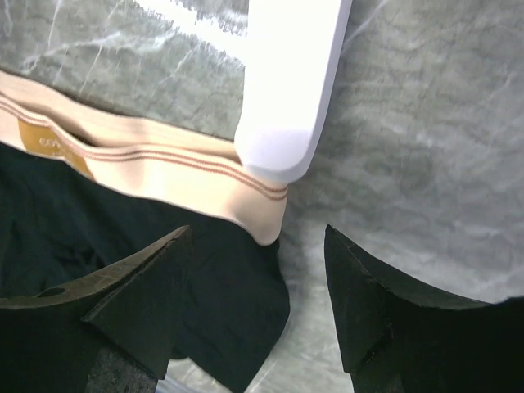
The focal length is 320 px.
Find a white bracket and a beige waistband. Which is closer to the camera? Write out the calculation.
White bracket: at (295, 36), depth ≈ 10.0 cm
Beige waistband: at (146, 159), depth ≈ 18.0 cm
Compare the depths: 10.0 < 18.0
Closer to the camera: white bracket
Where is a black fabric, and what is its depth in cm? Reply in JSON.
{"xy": [66, 227], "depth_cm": 24.0}
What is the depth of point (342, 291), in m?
0.111
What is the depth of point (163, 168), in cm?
18.0
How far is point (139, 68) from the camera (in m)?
0.151
